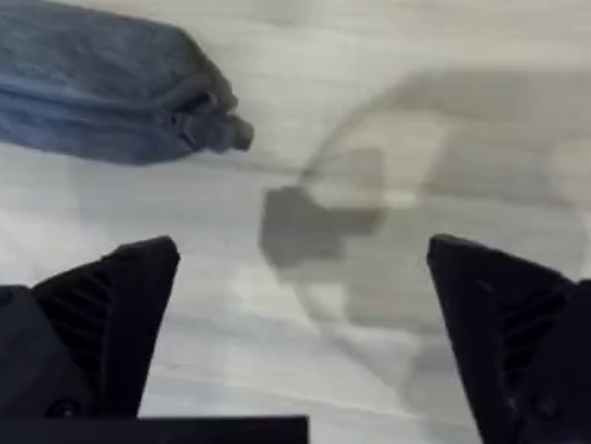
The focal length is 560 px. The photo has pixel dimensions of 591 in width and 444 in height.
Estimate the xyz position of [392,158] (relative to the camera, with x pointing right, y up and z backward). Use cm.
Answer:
(5.9, 3.9, -33.8)

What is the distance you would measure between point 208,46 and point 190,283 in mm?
154

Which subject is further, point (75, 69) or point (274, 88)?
point (274, 88)

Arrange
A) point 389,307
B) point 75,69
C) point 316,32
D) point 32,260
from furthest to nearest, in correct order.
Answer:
point 32,260
point 389,307
point 316,32
point 75,69

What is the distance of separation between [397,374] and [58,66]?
0.882ft

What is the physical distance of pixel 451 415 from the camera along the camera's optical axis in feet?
1.181

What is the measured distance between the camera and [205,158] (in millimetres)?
357

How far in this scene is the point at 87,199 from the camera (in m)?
0.375

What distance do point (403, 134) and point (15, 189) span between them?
263 mm

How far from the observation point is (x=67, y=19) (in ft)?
0.983

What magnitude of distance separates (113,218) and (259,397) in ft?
0.513

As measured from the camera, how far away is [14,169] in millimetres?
380

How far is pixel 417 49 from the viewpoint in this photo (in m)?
0.325

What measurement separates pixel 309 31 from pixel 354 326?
0.612 feet

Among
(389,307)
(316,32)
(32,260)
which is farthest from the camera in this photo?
(32,260)

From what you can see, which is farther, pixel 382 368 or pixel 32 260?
pixel 32 260

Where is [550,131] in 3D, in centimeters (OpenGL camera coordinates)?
(14.8, 5.3, -32.1)

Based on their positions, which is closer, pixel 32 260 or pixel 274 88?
pixel 274 88

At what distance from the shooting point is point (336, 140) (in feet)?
1.122

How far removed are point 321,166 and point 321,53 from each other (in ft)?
0.223

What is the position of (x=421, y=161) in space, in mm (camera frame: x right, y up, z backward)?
(76, 36, -336)

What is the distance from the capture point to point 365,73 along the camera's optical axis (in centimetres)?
33.2

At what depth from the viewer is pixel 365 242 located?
35.0cm
